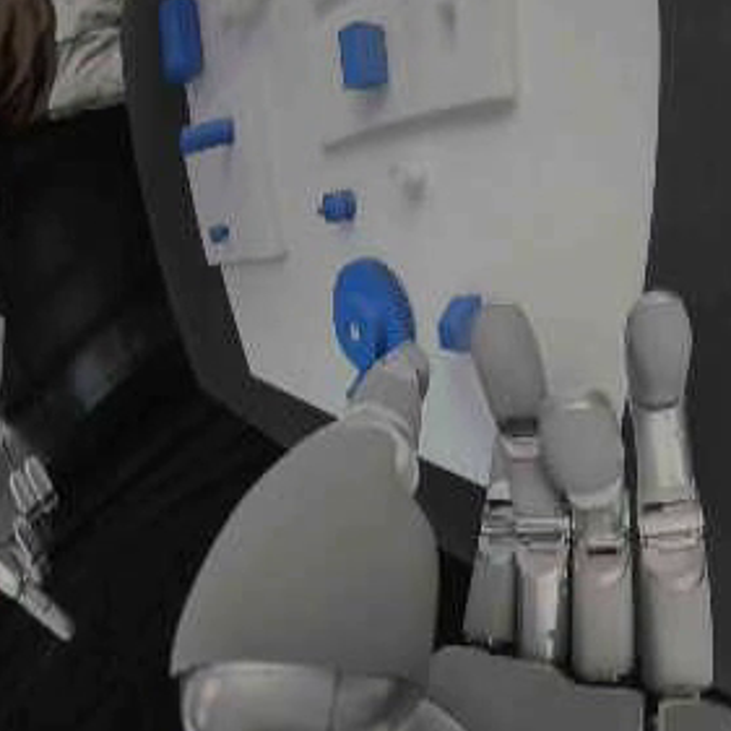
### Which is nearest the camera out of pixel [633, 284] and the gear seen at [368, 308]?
Pixel [633, 284]

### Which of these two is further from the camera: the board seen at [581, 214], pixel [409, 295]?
Pixel [409, 295]

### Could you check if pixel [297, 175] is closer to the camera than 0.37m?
Yes

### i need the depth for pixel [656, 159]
0.092m

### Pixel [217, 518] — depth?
0.916m

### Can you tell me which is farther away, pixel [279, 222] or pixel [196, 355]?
Pixel [196, 355]

